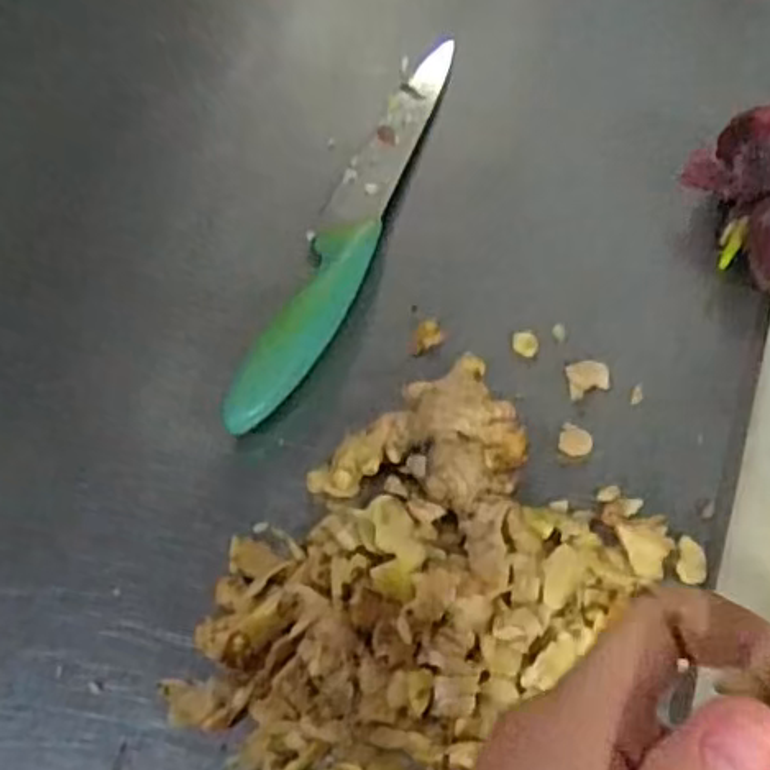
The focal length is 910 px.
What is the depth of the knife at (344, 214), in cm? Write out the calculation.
Opposite edges: (453, 39), (241, 436)
True size across the line of sight ≈ 24.5 cm
Apparent size = √((453 - 241)² + (436 - 39)²) = 450 px
Depth = focal length · true size / apparent size = 910 · 24.5 / 450 = 49.5 cm
